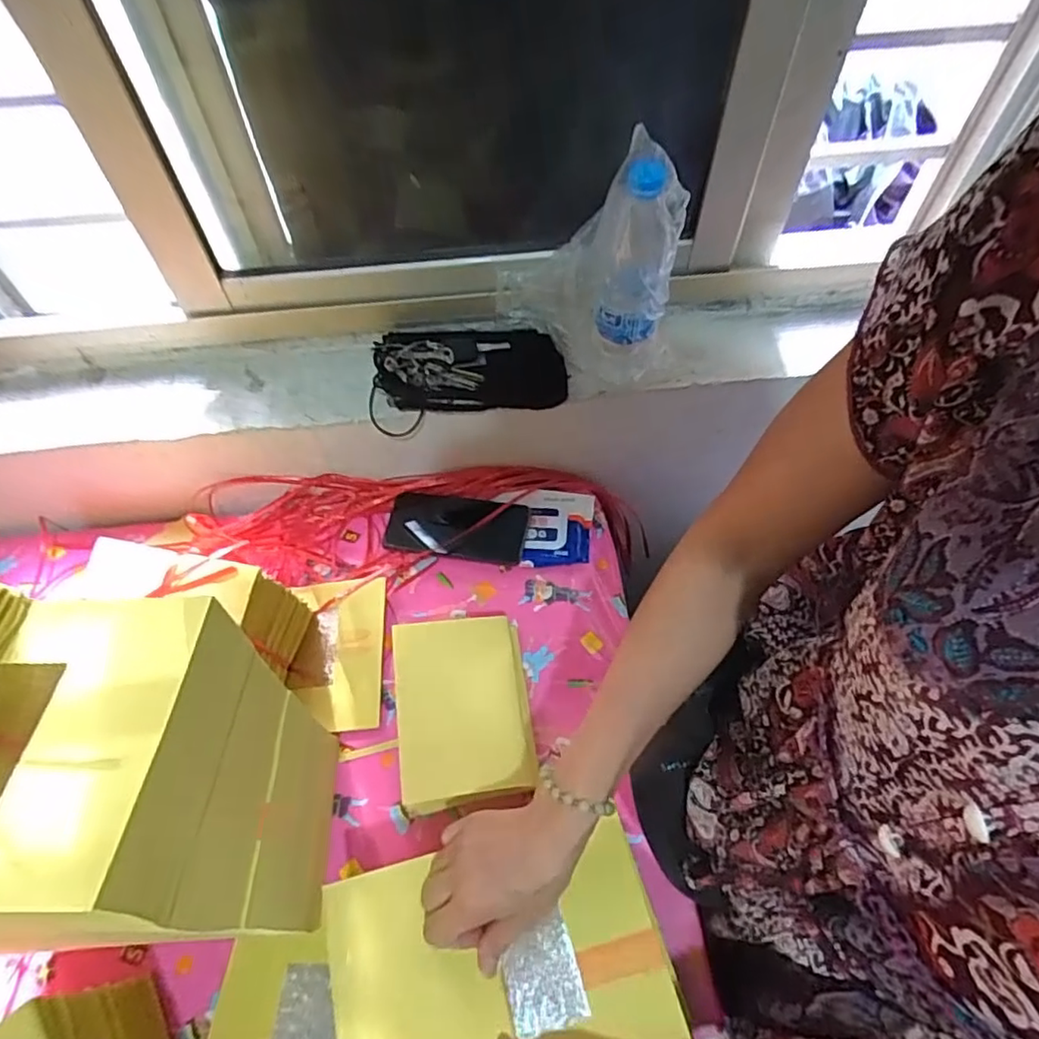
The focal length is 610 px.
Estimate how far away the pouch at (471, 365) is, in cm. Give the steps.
Edge pixels: (374, 376), (568, 372)
Real span ≈ 21.5 cm
Apparent span = √((568 − 374)² + (376 − 372)²) = 194 px
Distance = focal length × real span / apparent span = 610 × 21.5 / 194 = 67.6 cm
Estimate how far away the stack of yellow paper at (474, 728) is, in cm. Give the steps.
Edge pixels: (464, 617), (464, 803)
Real span ≈ 17.8 cm
Apparent span = 803 − 617 = 186 px
Distance = focal length × real span / apparent span = 610 × 17.8 / 186 = 58.4 cm
